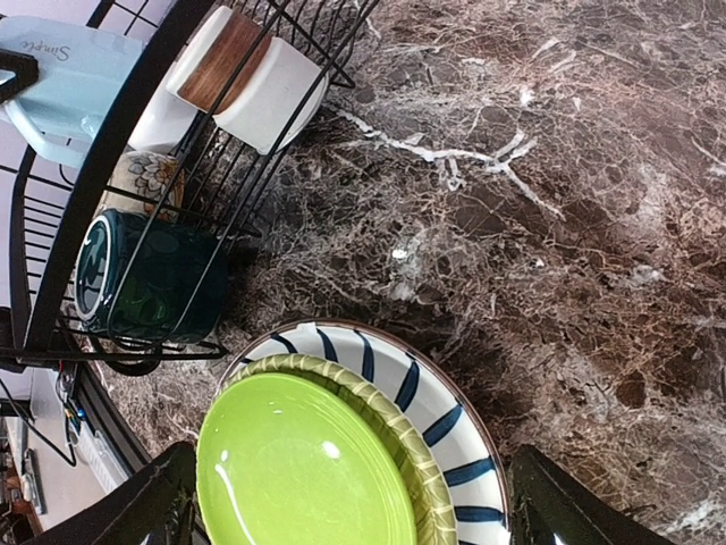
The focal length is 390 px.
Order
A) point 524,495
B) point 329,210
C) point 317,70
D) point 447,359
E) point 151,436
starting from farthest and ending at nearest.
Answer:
point 151,436
point 329,210
point 317,70
point 447,359
point 524,495

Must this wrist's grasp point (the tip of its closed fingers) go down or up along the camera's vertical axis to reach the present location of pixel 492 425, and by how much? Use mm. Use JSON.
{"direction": "down", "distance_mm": 24}

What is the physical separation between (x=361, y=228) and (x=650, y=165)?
17.3cm

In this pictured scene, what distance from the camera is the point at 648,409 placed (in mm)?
137

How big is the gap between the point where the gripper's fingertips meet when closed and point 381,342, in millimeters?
91

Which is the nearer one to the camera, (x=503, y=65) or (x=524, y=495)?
(x=524, y=495)

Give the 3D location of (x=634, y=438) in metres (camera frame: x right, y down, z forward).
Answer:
(0.132, 0.077, 0.137)

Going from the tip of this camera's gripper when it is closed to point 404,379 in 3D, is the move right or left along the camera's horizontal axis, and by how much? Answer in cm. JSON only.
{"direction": "right", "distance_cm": 2.4}

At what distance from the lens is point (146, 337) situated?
22.7cm

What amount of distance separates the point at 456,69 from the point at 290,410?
0.228 m

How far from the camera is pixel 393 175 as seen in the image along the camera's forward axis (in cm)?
23.5

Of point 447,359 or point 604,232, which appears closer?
point 604,232

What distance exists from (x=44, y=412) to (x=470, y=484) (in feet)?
2.523

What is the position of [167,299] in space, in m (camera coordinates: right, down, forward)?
(-0.115, 0.016, 0.222)

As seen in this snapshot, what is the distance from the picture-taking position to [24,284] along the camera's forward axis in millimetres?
203

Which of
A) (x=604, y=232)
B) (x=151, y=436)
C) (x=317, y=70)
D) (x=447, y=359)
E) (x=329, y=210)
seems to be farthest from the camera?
(x=151, y=436)

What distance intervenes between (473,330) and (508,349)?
0.021m

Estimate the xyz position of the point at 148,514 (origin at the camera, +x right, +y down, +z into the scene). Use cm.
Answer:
(-4.4, 5.2, 6.5)

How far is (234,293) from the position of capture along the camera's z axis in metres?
0.292

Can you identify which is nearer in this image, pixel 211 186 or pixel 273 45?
pixel 273 45

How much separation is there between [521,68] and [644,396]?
195 mm

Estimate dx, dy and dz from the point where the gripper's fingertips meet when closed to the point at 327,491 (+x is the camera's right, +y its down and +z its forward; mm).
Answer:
(-13, 58, 81)

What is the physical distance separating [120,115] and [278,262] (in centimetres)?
15.8

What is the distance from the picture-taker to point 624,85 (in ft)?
0.540

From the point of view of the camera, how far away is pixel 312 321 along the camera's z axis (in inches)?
8.13

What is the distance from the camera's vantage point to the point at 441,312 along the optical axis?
8.01 inches

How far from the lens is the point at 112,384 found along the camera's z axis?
387 mm
